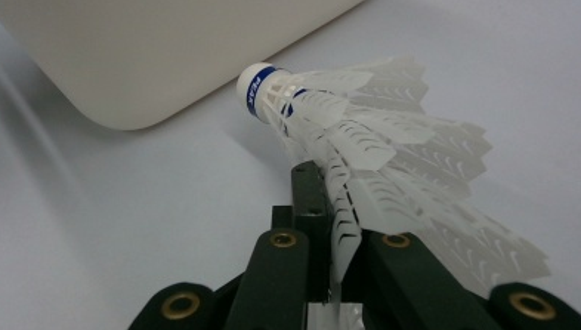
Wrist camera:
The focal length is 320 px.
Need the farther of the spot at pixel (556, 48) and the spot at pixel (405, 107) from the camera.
spot at pixel (556, 48)
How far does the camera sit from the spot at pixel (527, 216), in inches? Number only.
5.1
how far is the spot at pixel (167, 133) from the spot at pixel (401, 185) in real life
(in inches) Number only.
5.2
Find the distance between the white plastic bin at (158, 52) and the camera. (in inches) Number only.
6.0
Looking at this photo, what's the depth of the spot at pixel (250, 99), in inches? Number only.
5.3
